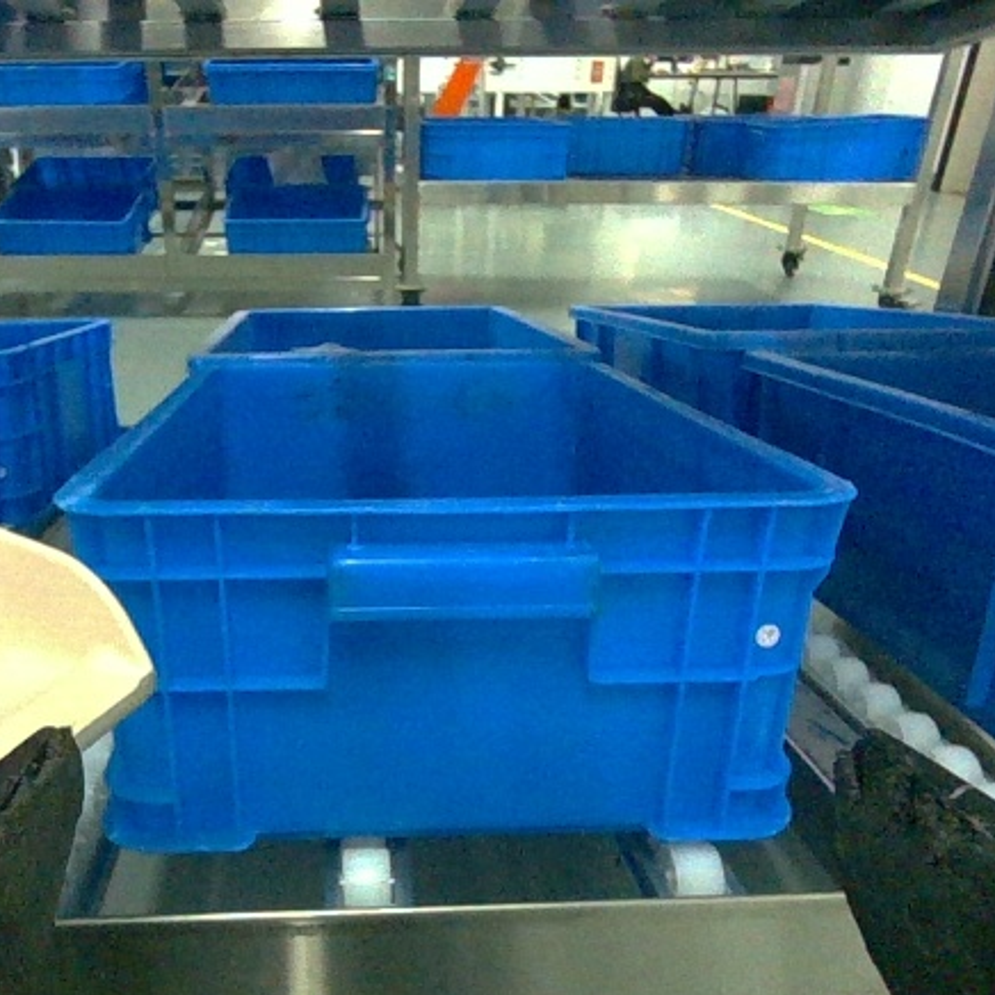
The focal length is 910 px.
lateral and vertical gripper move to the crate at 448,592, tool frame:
right by 0.7 inches / down by 4.4 inches
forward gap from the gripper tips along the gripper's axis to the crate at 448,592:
8.6 inches
